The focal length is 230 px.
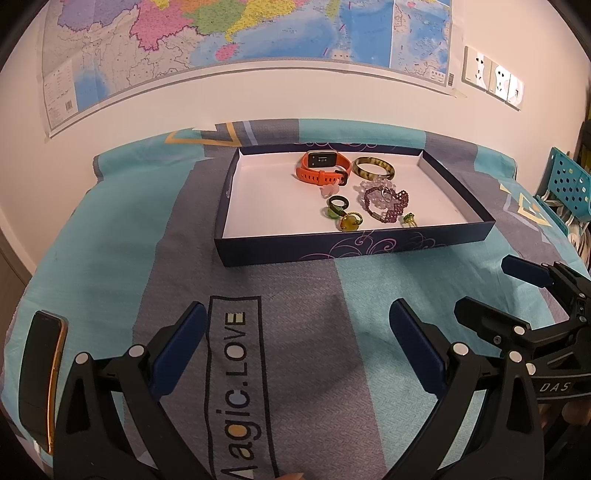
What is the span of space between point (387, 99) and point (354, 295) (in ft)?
1.194

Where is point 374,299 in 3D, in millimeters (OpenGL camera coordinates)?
(59, -47, -164)

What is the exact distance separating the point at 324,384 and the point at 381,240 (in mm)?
122

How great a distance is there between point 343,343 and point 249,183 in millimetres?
214

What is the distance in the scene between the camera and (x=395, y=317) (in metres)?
0.101

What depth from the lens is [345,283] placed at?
0.574ft

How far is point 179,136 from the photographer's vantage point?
13.17 inches

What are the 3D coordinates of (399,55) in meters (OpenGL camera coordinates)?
(0.181, 0.323, -0.274)

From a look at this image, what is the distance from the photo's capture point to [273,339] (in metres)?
0.141

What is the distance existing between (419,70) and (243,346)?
1.605ft

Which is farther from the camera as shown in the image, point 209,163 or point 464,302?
point 209,163

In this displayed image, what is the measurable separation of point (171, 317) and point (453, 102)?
0.574 meters

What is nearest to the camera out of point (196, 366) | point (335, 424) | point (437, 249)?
point (335, 424)

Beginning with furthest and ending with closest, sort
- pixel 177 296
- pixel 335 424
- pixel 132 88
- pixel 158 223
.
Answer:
pixel 132 88
pixel 158 223
pixel 177 296
pixel 335 424

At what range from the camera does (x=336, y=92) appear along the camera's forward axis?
1.079 ft

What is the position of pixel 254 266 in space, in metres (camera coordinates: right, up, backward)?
(-0.036, -0.023, -0.186)

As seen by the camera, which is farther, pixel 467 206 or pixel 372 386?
pixel 467 206

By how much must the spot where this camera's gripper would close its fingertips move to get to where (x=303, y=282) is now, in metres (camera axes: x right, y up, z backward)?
(0.005, 0.000, -0.045)

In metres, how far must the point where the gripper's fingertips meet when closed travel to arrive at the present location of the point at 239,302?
0.054

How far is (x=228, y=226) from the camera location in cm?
21.7

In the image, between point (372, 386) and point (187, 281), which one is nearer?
point (372, 386)

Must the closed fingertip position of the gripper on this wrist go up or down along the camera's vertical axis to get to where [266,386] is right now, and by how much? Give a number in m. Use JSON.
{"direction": "down", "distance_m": 0.056}

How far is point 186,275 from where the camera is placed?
6.88 inches

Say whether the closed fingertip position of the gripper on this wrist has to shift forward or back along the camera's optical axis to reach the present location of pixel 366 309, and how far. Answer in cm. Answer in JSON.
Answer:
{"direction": "forward", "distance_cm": 2.7}

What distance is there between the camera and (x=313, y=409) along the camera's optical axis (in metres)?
0.107

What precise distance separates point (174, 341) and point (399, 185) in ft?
0.991

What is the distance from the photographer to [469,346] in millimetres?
126
